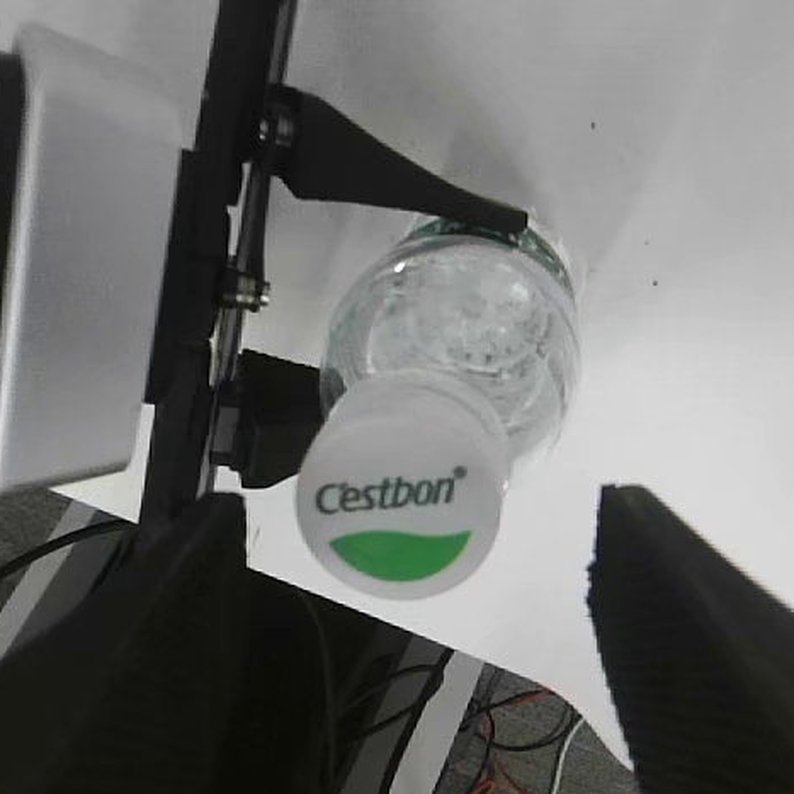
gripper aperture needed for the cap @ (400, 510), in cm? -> 3 cm wide.
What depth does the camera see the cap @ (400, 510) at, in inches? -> 5 in, roughly.
